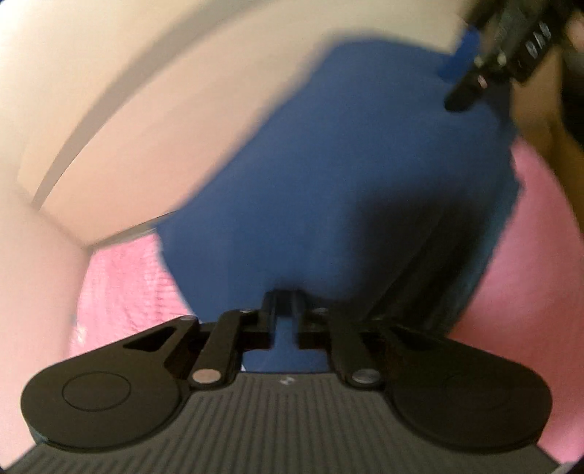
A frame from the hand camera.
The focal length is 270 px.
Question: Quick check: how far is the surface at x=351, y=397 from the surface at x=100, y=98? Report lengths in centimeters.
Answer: 54.9 cm.

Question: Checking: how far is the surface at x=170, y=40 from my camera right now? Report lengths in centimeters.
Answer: 27.8 cm.

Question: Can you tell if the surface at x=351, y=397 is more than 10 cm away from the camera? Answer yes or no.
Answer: No.

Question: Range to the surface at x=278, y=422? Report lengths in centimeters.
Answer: 4.8 cm.

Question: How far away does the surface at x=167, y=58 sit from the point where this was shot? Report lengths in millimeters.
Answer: 302 mm.

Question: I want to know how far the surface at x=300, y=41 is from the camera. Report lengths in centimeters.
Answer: 28.1 cm.

